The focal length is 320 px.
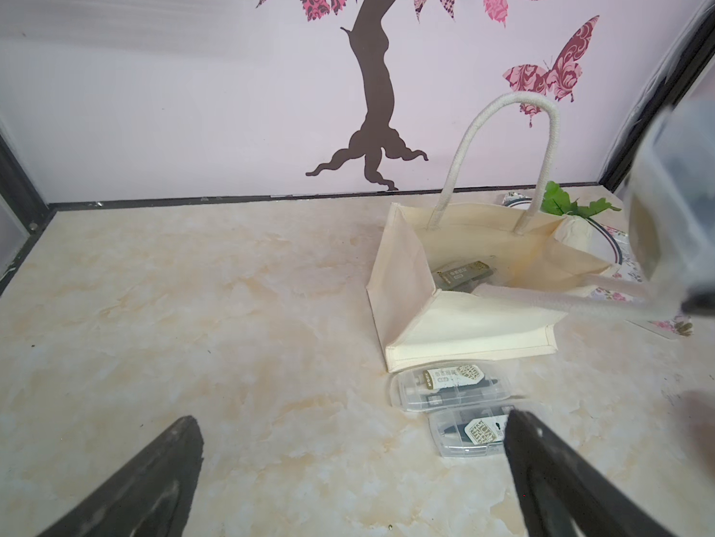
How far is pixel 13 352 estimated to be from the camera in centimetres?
35.2

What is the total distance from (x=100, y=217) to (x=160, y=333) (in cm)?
25.8

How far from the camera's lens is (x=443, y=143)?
0.651 m

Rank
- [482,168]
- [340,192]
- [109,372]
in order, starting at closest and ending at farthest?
1. [109,372]
2. [340,192]
3. [482,168]

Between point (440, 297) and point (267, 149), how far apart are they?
1.384 ft

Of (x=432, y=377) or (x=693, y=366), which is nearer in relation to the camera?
(x=432, y=377)

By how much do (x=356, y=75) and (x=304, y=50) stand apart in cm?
9.4

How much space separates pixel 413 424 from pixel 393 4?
54.2cm

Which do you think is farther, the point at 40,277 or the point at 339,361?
the point at 40,277

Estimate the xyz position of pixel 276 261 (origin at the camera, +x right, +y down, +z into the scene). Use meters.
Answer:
(-0.123, -0.011, 0.487)

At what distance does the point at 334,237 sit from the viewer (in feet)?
1.759

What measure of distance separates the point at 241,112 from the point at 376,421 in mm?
473

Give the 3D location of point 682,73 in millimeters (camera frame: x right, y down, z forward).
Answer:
(646, -364, 638)

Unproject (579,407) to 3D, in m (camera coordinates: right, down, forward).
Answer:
(0.261, 0.152, 0.392)

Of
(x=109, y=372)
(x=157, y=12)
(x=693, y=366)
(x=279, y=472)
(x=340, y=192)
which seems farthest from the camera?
(x=340, y=192)

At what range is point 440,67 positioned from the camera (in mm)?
551

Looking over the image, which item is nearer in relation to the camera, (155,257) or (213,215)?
(155,257)

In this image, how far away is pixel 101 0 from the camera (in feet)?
1.255

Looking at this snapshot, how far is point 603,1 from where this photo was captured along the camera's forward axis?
0.544 m

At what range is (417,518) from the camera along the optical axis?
11.89 inches

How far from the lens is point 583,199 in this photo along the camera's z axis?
70.9 centimetres

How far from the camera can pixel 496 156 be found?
70.4 centimetres

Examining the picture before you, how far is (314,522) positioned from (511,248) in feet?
1.169
